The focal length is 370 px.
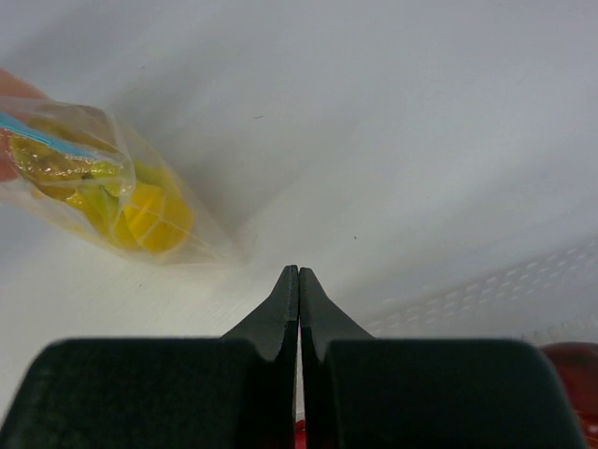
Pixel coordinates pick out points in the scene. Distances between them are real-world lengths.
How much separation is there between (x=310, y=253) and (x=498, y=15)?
28.7cm

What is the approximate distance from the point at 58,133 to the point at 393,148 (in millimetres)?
243

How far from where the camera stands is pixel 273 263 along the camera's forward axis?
29.9cm

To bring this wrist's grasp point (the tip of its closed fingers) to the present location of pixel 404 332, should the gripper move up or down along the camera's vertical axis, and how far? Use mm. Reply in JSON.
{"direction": "down", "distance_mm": 56}

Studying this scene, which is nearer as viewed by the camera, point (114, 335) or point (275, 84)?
point (114, 335)

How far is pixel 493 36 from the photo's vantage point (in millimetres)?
335

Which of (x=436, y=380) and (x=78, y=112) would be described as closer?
(x=436, y=380)

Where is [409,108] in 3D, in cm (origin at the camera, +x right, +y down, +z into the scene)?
(9.5, -10.6, 32.5)

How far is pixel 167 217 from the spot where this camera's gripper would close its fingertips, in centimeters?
13.2

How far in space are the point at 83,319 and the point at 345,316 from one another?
30.2 centimetres

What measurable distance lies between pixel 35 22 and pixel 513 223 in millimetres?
595

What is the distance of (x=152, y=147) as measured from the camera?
361mm

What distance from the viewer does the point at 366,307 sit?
0.274 metres

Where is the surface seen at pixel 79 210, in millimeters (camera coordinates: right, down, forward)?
(-132, -11, 215)

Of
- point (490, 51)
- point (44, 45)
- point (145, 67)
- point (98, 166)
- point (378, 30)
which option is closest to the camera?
point (98, 166)

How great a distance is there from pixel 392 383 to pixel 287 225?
10.91 inches

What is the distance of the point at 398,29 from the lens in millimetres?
356

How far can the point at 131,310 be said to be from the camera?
0.307 metres

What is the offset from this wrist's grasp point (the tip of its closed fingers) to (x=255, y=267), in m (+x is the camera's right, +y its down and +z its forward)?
(-0.037, 0.013, 0.151)

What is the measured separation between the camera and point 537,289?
10.14 inches

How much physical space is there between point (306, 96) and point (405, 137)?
103 millimetres

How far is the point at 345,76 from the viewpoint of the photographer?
34.9cm

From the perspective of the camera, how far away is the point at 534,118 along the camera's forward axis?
30.1 cm

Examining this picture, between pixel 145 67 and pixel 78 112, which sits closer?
pixel 78 112

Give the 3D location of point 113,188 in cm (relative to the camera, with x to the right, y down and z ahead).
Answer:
(-11.0, -2.3, 21.2)

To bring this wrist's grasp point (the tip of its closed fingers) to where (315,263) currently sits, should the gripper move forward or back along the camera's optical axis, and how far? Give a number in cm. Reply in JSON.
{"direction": "forward", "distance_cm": 14.4}

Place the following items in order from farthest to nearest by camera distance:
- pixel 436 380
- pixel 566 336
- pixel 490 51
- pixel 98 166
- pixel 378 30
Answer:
pixel 378 30 → pixel 490 51 → pixel 566 336 → pixel 98 166 → pixel 436 380
